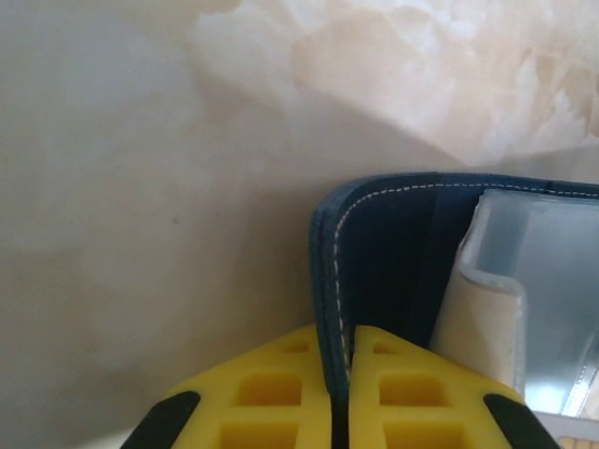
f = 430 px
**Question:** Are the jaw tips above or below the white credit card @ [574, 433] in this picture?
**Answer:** In the picture, the jaw tips are above the white credit card @ [574, 433].

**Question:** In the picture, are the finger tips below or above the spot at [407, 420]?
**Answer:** In the picture, the finger tips are above the spot at [407, 420].

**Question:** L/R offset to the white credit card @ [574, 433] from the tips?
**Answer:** Maybe 4.4 cm right.

